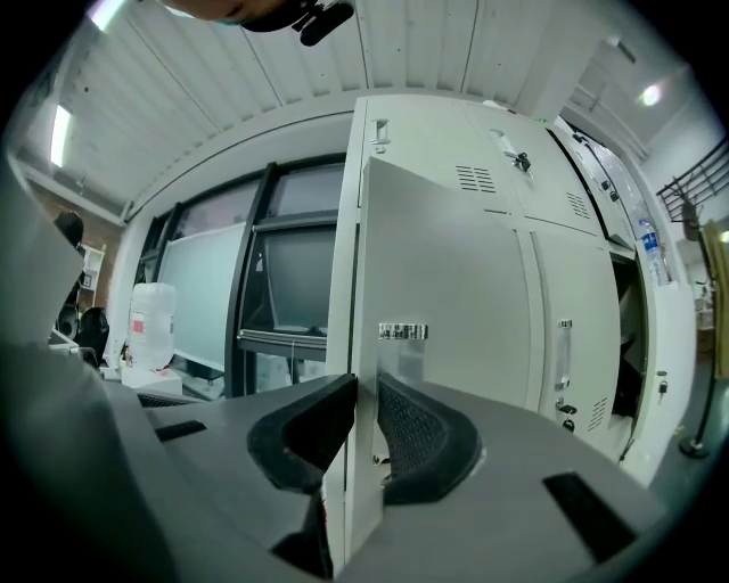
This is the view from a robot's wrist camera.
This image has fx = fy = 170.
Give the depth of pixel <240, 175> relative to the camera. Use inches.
The camera is 52.4 in from pixel <240, 175>.
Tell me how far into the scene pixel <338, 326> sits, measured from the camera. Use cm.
Roughly 22.3 cm from the viewpoint.
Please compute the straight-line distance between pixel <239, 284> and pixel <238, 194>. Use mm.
About 1059 mm apart.
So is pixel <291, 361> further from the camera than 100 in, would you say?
No.
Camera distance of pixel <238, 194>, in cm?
Estimated at 135.4 cm.
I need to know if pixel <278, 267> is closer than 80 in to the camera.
Yes.
